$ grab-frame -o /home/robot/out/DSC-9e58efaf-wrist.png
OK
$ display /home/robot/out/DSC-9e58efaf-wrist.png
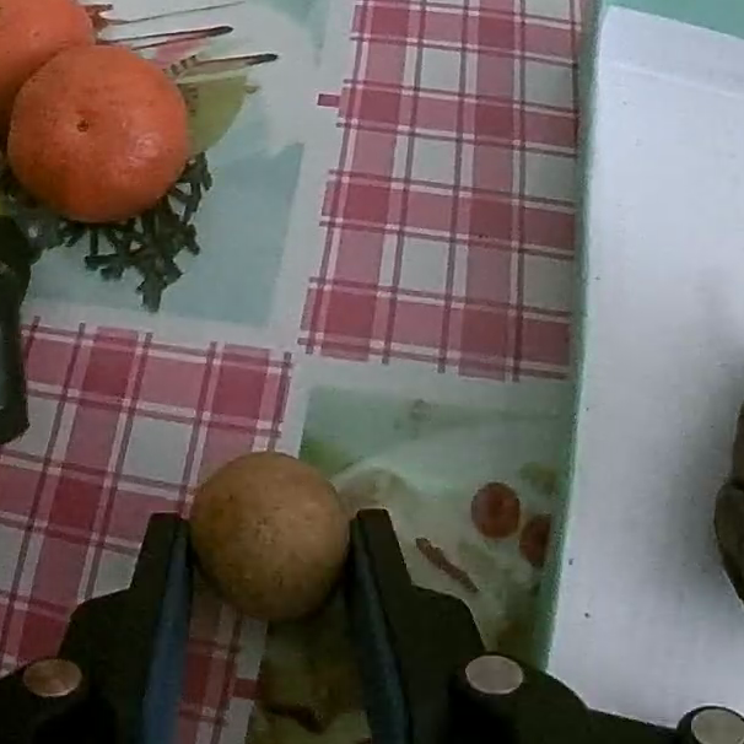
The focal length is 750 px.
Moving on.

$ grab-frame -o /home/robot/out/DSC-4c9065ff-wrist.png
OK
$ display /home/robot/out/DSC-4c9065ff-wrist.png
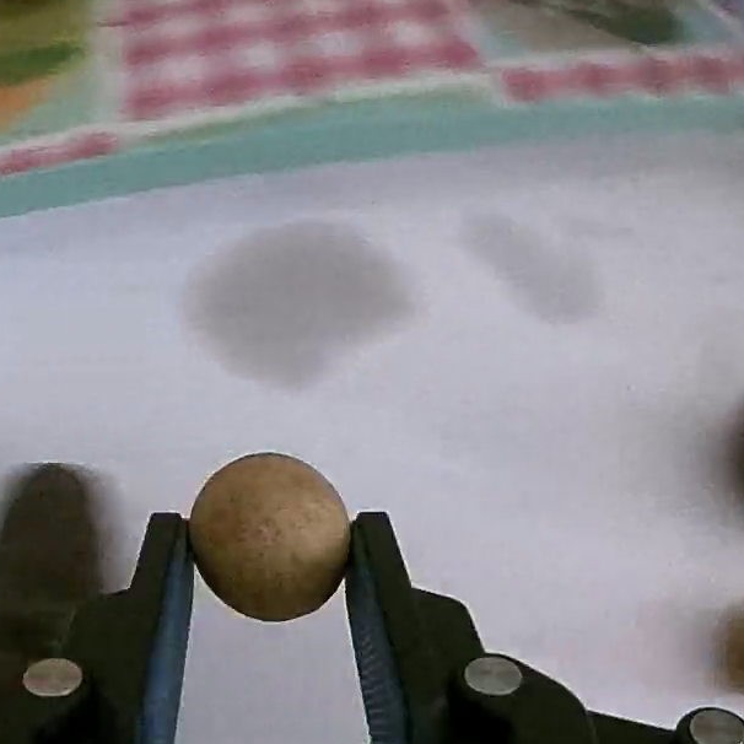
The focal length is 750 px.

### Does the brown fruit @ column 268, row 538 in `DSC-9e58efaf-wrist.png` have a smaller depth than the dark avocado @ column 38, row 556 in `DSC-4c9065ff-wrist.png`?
yes

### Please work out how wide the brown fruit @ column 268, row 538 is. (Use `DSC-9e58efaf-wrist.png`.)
about 2.4 cm

